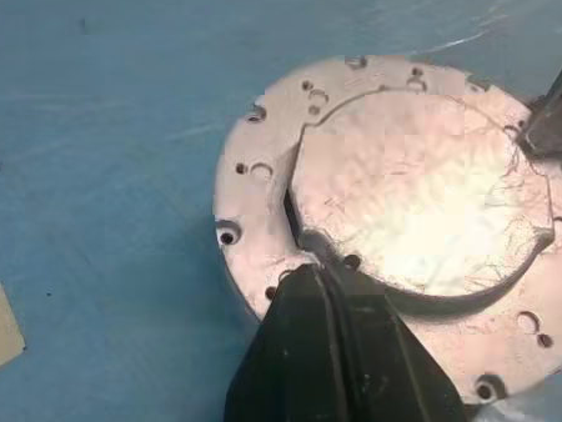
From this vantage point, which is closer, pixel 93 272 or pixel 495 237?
pixel 495 237

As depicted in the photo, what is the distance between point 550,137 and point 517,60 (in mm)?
143

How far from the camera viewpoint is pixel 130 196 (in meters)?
0.158

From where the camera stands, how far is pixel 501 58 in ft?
0.833

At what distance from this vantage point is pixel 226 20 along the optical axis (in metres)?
0.247

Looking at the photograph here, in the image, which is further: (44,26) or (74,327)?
(44,26)

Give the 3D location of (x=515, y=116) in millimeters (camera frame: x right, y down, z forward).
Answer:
(63, -25, 134)

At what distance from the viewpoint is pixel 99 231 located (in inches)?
5.86

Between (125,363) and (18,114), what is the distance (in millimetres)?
112

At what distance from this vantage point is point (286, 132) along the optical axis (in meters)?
0.128

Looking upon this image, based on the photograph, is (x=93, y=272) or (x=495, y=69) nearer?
(x=93, y=272)

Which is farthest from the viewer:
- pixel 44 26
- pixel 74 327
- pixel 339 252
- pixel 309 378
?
pixel 44 26

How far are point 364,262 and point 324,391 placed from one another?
0.147 ft

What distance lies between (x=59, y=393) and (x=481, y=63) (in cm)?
23.5

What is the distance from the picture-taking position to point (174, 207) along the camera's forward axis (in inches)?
6.21

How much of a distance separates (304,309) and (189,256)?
0.076m

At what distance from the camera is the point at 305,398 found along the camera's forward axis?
0.197 ft

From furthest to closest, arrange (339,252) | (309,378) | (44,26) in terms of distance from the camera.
(44,26)
(339,252)
(309,378)

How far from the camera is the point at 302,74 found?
0.449ft

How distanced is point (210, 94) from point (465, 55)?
13.4cm

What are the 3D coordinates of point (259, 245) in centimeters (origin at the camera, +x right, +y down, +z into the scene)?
(-0.5, 0.8, 11.0)

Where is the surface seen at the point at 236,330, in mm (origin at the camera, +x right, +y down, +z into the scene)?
(-12, 33, 133)

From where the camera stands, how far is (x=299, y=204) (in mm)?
109
